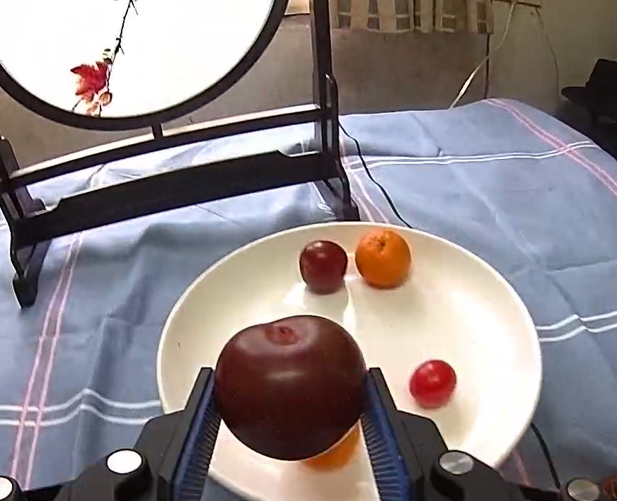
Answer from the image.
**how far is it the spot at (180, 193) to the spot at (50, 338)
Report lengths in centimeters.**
19.6 centimeters

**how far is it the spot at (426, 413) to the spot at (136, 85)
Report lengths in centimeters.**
36.4 centimeters

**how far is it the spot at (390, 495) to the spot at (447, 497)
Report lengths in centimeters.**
1.4 centimeters

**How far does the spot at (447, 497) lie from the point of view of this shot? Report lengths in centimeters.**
7.0 centimeters

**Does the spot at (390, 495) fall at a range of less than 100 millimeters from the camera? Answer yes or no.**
Yes

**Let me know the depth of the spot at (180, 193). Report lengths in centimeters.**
43.3 centimeters

